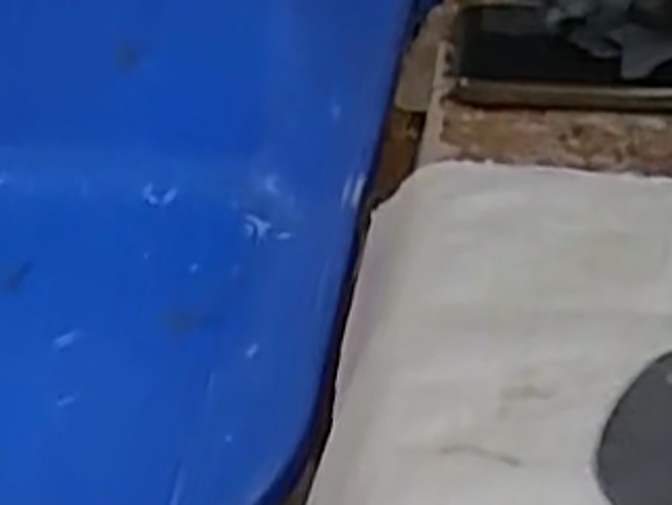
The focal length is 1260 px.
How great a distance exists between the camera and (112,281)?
2.862 ft

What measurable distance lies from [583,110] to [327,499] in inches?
8.94

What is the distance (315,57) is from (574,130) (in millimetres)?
393

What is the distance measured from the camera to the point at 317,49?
874 mm

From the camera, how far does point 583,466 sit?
1.126ft

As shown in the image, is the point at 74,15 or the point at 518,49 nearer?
the point at 518,49

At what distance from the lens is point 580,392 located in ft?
1.219

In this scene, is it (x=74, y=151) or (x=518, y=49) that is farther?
(x=74, y=151)

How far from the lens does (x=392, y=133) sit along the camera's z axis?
4.083 ft

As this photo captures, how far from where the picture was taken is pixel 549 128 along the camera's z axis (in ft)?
1.677

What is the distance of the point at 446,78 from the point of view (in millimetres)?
536

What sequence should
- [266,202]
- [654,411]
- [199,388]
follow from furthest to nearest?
[266,202] → [199,388] → [654,411]

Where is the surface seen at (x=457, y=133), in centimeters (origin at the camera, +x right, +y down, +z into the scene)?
(4.8, -4.7, 50.7)

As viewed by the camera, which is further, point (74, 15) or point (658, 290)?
point (74, 15)

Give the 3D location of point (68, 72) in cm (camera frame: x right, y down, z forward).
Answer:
(-19.8, -13.3, 94.4)

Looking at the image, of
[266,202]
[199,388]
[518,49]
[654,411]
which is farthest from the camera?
[266,202]

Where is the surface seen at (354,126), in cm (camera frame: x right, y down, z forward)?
(1.3, -8.5, 86.8)

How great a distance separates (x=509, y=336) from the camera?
0.394 m

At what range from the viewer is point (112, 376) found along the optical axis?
79.6 cm

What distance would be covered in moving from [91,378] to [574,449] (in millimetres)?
504

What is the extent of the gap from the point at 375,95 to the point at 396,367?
503mm

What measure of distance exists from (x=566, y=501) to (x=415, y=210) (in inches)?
6.08

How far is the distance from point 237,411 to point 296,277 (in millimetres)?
146
